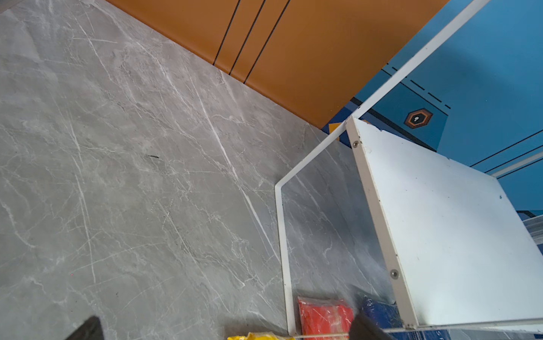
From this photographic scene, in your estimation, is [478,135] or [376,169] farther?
[478,135]

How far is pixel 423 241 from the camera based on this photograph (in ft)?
0.860

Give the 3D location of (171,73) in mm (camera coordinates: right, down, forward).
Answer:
(-176, -156, 428)

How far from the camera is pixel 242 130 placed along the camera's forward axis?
453 mm

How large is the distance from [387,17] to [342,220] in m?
0.316

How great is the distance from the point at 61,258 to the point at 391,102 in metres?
0.592

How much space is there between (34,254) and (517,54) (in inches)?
27.96

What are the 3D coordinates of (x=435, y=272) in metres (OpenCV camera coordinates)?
(0.141, 0.085, 0.247)

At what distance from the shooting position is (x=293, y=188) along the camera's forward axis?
0.451 meters

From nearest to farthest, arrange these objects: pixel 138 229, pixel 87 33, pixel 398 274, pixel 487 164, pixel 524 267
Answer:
pixel 398 274
pixel 138 229
pixel 524 267
pixel 87 33
pixel 487 164

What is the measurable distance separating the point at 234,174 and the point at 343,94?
297 mm

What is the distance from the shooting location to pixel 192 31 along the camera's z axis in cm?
48.7

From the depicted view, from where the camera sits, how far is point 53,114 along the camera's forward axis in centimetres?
28.2

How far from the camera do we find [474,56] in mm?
488

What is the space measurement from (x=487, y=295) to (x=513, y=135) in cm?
44.6

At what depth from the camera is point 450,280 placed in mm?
253

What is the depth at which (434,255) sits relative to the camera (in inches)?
10.19

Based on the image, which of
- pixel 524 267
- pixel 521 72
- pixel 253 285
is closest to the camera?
pixel 253 285

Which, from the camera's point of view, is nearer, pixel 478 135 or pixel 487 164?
pixel 478 135

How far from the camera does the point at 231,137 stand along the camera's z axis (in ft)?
1.410

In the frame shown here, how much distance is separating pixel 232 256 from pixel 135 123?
22.2cm

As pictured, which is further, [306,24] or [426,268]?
[306,24]

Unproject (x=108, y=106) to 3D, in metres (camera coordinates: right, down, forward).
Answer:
(-0.230, -0.084, 0.330)
